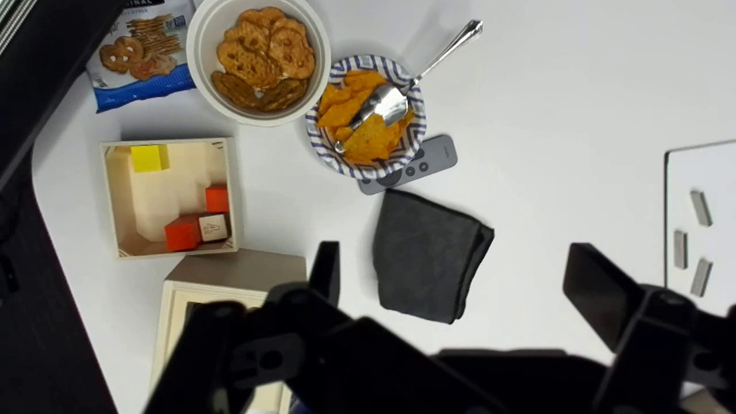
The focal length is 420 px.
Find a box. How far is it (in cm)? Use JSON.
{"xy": [241, 271], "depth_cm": 47.2}
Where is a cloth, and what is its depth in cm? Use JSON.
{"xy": [429, 256], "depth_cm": 57.1}
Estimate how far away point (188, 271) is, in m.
0.442
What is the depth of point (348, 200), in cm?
56.8
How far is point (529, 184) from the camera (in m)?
0.606
